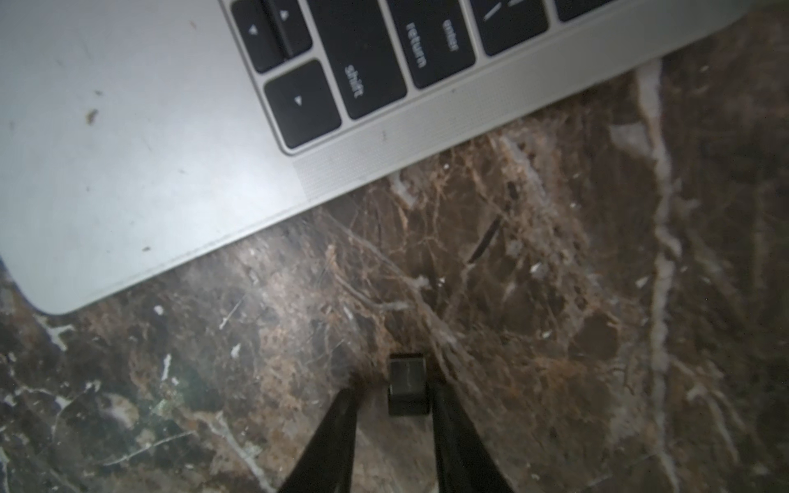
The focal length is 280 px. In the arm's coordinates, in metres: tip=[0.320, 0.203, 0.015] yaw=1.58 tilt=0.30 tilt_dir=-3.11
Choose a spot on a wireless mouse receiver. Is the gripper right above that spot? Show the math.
Wireless mouse receiver: pixel (407, 385)
Spot straight below the gripper: (395, 402)
Gap right in the picture ≈ 0.004 m
Gap up in the picture ≈ 0.007 m
Picture right, in the arm's axes = (cos(yaw), sin(yaw)) = (cos(1.58), sin(1.58)) = (-0.009, 1.000)
Picture up, in the arm's axes = (-sin(yaw), cos(yaw)) = (-1.000, -0.009)
Move = gap right · picture right + gap up · picture up = 0.004 · (-0.009, 1.000) + 0.007 · (-1.000, -0.009) = (-0.007, 0.004) m
Goal = tip + move = (0.320, 0.203) + (-0.007, 0.004) = (0.313, 0.207) m
Distance to move = √((-0.007)² + 0.004²) = 0.008 m
Lined up (within 0.02 m)? 0.008 < 0.02, so yes
